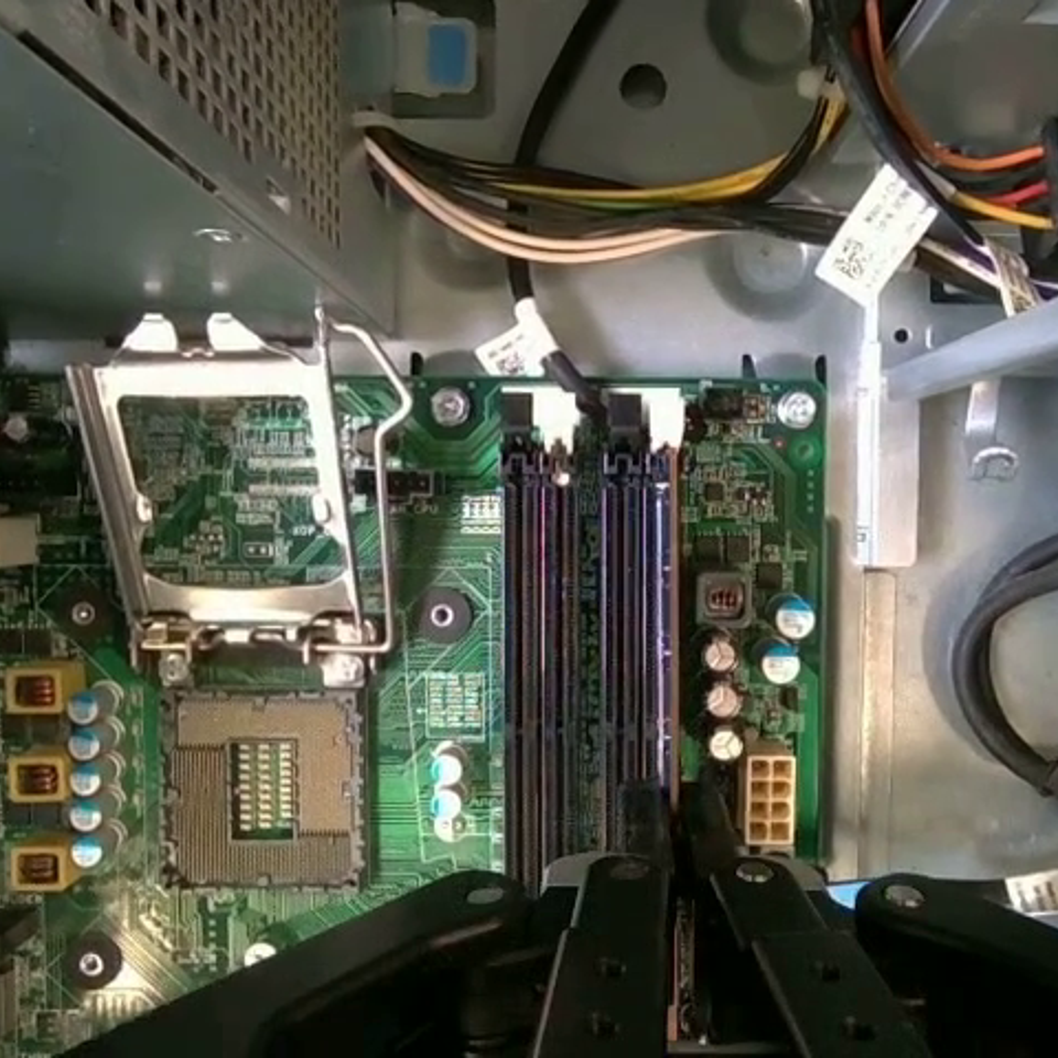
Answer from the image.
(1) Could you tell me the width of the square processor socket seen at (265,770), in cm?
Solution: 4.0 cm.
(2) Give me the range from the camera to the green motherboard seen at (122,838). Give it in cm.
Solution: 18.1 cm.
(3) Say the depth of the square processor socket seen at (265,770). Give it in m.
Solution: 0.182 m.
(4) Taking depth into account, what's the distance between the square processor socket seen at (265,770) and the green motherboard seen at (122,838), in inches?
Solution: 1.3 in.
